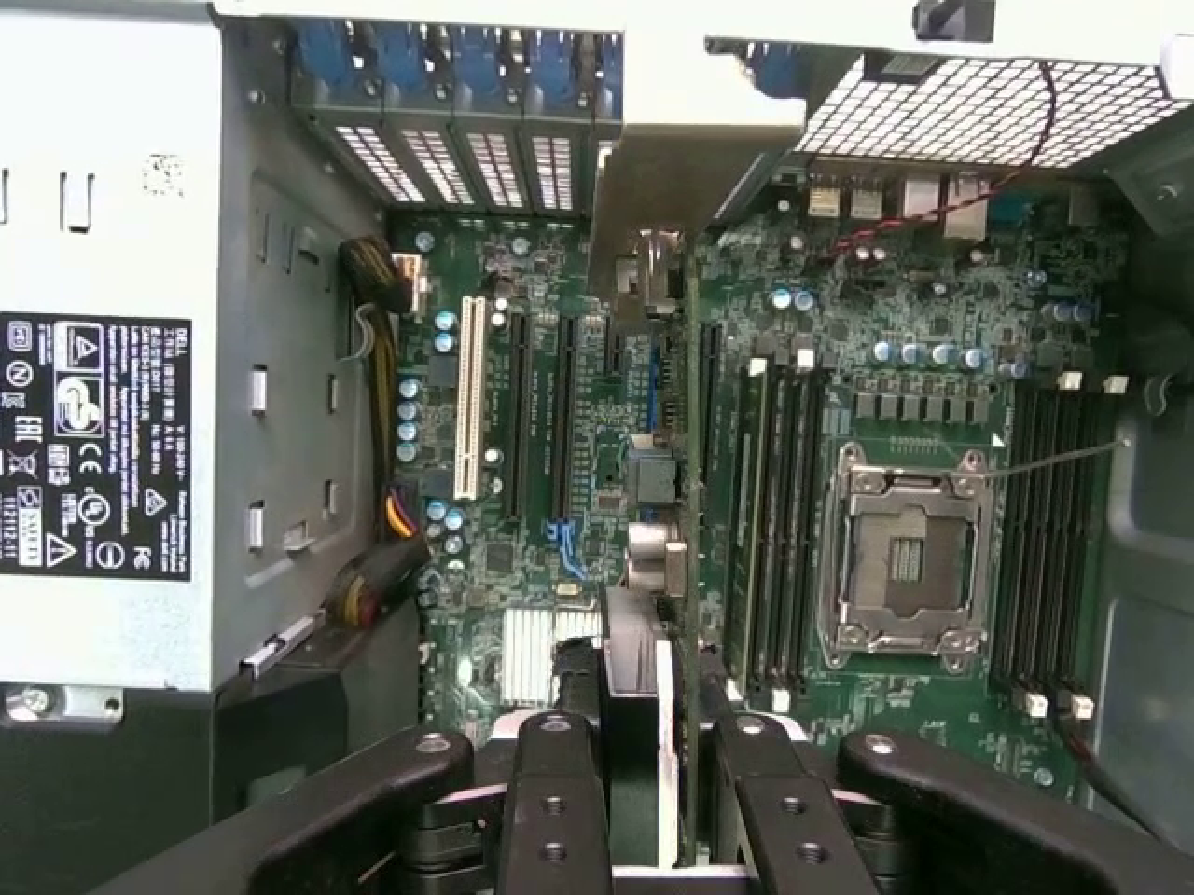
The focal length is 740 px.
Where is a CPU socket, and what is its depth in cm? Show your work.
Position in the image: (905, 564)
Edge pixels: (901, 653), (910, 469)
Span in pixels = sqrt((910 - 901)**2 + (653 - 469)**2) = 184 px
Real span ~ 8.3 cm
Depth = focal length * real span / span in pixels = 740 * 8.3 / 184 = 33.4 cm
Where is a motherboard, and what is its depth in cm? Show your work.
Position in the image: (898, 381)
Edge pixels: (420, 495), (1103, 495)
Span in pixels = 1103 - 420 = 683 px
Real span ~ 30.6 cm
Depth = focal length * real span / span in pixels = 740 * 30.6 / 683 = 33.2 cm
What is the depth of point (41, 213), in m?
0.17
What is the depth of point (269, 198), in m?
0.20
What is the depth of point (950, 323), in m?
0.32
